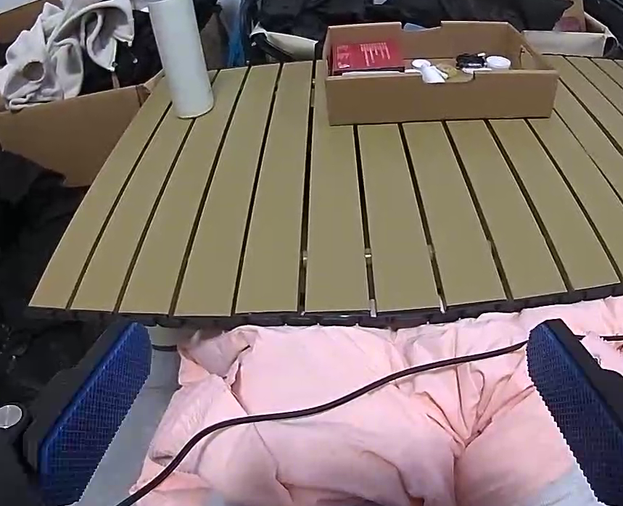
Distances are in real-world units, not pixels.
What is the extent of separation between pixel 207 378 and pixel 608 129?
1.895ft

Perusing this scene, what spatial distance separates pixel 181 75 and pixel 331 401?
48.7 cm

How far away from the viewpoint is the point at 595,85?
0.589 m

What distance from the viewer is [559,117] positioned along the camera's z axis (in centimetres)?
53.0

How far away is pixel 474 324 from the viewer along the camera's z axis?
320 millimetres

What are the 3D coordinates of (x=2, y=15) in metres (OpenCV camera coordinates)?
(-1.069, -0.747, 1.083)

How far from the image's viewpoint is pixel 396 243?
0.411 metres

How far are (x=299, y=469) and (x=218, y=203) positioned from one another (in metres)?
0.313

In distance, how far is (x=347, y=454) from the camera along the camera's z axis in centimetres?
24.4

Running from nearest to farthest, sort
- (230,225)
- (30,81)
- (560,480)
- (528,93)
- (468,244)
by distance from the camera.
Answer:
(560,480), (468,244), (230,225), (528,93), (30,81)

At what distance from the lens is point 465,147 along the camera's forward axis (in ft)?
1.644

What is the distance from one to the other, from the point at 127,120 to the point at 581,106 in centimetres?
76.8

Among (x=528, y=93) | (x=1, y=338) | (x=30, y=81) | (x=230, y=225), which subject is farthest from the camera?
(x=30, y=81)

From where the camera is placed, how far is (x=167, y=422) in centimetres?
30.0

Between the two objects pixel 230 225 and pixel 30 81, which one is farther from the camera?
pixel 30 81

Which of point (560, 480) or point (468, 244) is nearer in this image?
point (560, 480)

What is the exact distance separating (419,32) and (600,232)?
448mm

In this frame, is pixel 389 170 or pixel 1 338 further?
pixel 1 338

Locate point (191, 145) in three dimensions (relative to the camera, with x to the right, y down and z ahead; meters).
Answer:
(-0.160, -0.139, 0.566)

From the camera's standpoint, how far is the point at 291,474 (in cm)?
23.5

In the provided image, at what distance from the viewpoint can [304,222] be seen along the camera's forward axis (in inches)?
17.48

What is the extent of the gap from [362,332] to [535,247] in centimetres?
18.6

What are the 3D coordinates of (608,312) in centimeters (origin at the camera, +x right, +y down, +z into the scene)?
(24.8, 5.9, 31.8)
